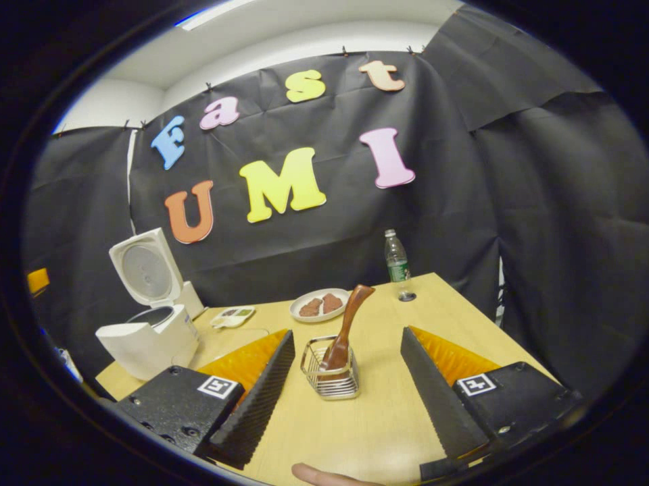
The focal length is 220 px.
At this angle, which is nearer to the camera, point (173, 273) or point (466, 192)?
point (173, 273)

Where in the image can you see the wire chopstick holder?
(330, 374)

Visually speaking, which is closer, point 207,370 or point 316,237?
point 207,370

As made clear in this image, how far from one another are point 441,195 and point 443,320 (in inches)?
23.91

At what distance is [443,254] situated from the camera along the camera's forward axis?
0.815 m

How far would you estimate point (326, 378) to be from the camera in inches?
10.20

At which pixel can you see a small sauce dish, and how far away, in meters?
(233,316), 0.710 meters

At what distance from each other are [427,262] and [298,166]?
2.356 feet

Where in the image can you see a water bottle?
[395,260]

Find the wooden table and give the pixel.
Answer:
(376, 418)

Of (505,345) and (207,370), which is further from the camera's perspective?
(505,345)

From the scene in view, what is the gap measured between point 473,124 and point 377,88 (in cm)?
49.6

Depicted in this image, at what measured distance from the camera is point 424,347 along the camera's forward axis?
105 mm

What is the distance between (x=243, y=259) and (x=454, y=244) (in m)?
0.913

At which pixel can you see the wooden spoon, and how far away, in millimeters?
[346, 324], 307 millimeters

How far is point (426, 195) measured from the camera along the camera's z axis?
31.08 inches

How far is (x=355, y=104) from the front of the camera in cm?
79.4

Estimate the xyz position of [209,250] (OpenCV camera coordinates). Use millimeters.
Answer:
(-534, 34, 904)

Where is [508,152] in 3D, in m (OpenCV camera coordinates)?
(0.701, -0.416, 0.533)

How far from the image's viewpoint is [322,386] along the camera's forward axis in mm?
260

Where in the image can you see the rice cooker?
[147, 337]

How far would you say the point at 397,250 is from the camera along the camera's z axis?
1.881 feet

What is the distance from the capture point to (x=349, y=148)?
828 millimetres
